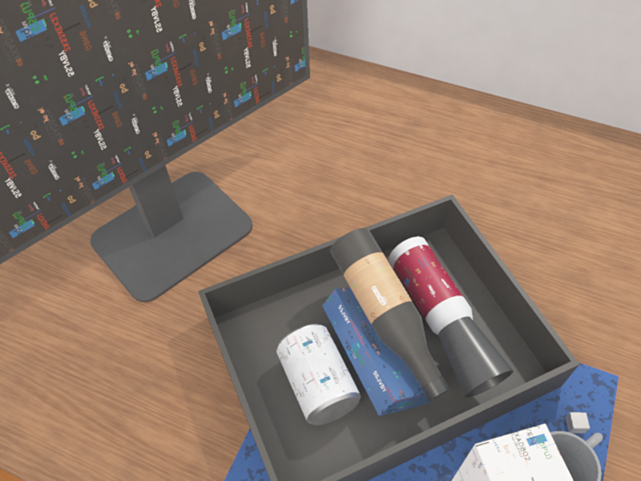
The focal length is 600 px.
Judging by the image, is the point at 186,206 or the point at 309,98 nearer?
the point at 186,206

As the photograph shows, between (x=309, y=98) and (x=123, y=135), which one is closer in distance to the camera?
(x=123, y=135)

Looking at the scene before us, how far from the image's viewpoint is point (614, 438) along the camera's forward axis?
30.28 inches

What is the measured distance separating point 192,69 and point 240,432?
0.47 meters

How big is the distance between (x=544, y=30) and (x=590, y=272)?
1.343 ft

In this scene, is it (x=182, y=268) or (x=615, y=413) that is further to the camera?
(x=182, y=268)

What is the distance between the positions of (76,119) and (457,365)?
1.782 feet

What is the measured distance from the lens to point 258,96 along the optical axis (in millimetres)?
897

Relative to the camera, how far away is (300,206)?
1.00 m

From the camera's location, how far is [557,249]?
0.94 meters

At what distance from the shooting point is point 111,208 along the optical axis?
100.0 centimetres

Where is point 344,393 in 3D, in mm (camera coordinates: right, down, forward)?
(30, 185, 731)

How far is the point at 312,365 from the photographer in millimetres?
750

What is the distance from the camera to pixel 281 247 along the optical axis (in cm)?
94.9

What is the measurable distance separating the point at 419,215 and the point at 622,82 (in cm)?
44.5

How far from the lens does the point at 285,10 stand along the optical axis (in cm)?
82.6

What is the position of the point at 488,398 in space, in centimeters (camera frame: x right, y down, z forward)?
(22.2, 20.9, 79.7)
